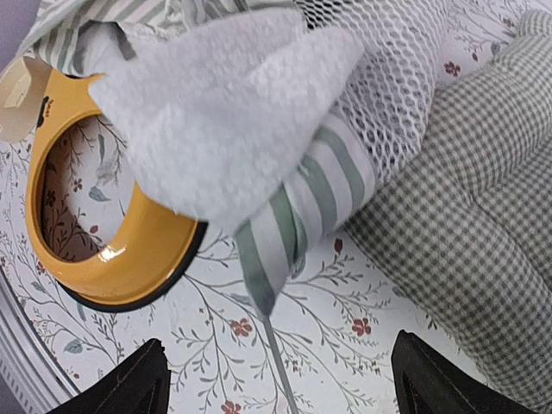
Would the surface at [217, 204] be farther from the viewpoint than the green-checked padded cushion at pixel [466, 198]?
No
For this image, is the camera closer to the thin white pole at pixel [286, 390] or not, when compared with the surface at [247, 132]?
No
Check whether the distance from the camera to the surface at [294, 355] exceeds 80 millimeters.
Yes
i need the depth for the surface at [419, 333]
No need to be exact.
19 centimeters
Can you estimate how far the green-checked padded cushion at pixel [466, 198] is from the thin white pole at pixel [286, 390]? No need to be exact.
18 centimeters
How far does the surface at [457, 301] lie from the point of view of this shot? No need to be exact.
14 centimeters
